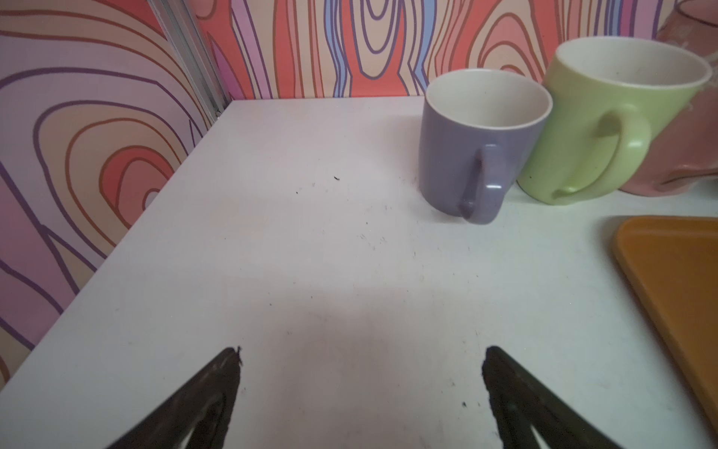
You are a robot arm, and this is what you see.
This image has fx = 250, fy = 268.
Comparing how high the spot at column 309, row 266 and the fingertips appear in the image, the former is higher.
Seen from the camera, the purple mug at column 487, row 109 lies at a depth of 8.9 inches.
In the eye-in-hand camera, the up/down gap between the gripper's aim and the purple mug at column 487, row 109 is 2.8 inches up.
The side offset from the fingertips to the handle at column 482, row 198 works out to 3.1 inches right.
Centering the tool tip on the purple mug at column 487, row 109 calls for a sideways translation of 4.6 inches right.
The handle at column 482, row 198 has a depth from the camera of 6.3 inches.
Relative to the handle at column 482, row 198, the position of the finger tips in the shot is lower.
